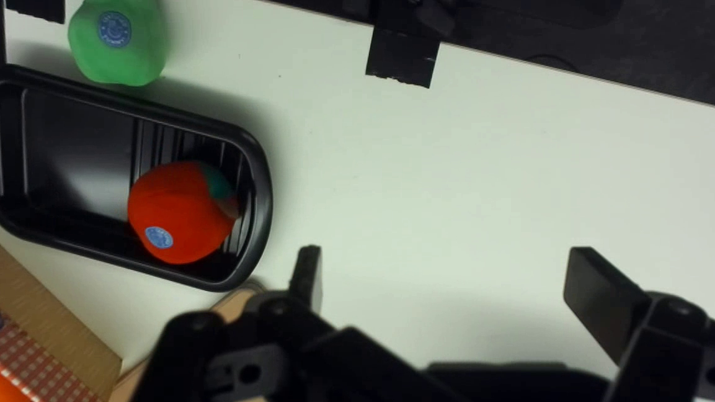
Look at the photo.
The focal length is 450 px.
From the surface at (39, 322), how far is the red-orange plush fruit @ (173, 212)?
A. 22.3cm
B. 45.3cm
A
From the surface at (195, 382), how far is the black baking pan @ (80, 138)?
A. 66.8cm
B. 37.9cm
B
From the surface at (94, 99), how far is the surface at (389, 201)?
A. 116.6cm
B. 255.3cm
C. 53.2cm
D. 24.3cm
D
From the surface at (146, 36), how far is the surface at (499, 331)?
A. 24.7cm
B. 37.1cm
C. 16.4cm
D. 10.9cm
B
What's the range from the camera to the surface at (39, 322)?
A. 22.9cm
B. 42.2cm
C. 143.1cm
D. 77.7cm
B
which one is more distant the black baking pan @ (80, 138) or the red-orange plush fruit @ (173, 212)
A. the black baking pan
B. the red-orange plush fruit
A
